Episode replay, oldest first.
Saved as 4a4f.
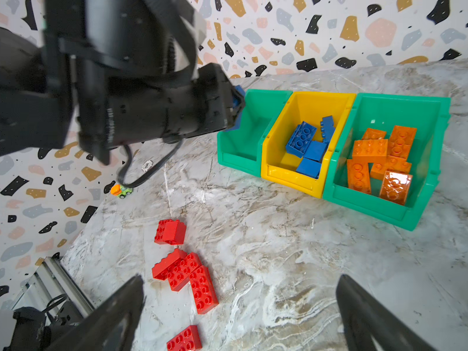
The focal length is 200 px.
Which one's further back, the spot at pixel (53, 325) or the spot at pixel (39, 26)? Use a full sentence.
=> In terms of distance to the camera, between the spot at pixel (53, 325) and the spot at pixel (39, 26) the larger belongs to the spot at pixel (39, 26).
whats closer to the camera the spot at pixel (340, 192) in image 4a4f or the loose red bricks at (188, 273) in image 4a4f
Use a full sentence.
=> Of the spot at pixel (340, 192) in image 4a4f and the loose red bricks at (188, 273) in image 4a4f, nearest the camera position is the spot at pixel (340, 192) in image 4a4f.
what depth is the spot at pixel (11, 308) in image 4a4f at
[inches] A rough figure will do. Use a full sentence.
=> In camera coordinates, the spot at pixel (11, 308) in image 4a4f has a depth of 22 inches.
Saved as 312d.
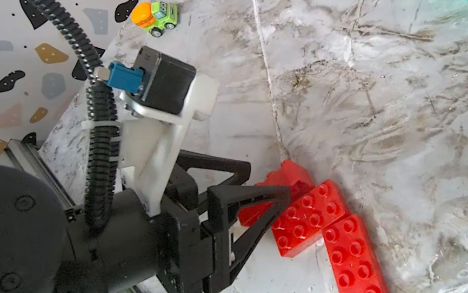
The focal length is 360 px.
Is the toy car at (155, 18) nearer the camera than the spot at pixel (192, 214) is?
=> No.
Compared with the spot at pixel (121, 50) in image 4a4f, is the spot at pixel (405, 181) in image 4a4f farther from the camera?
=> Yes.
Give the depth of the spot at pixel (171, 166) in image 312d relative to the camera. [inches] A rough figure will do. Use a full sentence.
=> In camera coordinates, the spot at pixel (171, 166) in image 312d has a depth of 10 inches.
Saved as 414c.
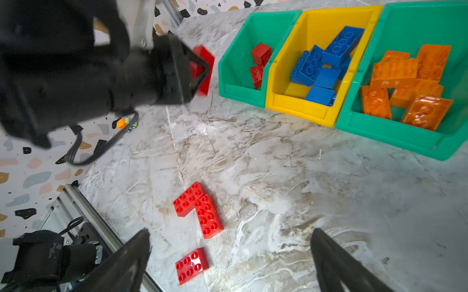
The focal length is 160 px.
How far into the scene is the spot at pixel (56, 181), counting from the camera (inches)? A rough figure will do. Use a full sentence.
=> Relative to the camera, the spot at pixel (56, 181) sits at a depth of 21 inches.
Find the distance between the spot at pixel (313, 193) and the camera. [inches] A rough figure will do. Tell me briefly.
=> The depth of the spot at pixel (313, 193) is 10 inches.
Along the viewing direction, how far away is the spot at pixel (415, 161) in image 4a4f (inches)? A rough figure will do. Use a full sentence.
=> Looking through the camera, the spot at pixel (415, 161) in image 4a4f is about 12 inches away.
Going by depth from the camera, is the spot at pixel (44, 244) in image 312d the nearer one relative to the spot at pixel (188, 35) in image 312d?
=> Yes.
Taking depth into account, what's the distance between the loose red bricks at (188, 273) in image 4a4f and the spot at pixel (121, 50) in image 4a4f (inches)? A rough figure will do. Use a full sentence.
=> Between the loose red bricks at (188, 273) in image 4a4f and the spot at pixel (121, 50) in image 4a4f, the distance is 13 inches.
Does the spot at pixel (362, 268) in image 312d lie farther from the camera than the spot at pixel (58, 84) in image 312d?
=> No.
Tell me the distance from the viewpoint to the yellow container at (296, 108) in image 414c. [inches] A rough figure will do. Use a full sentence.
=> The depth at the yellow container at (296, 108) in image 414c is 11 inches.
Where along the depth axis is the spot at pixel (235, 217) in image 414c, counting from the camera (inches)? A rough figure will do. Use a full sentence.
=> The depth of the spot at pixel (235, 217) in image 414c is 11 inches.
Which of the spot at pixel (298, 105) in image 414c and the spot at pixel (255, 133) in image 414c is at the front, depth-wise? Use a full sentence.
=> Out of the spot at pixel (298, 105) in image 414c and the spot at pixel (255, 133) in image 414c, closest to the camera is the spot at pixel (298, 105) in image 414c.
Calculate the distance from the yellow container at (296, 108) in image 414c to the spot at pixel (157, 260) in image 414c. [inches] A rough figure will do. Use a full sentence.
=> In the real scene, the yellow container at (296, 108) in image 414c and the spot at pixel (157, 260) in image 414c are separated by 15 inches, point to point.
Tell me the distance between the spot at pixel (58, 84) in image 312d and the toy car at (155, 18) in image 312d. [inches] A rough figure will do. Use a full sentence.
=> Measured point to point, the spot at pixel (58, 84) in image 312d and the toy car at (155, 18) in image 312d are 9 inches apart.
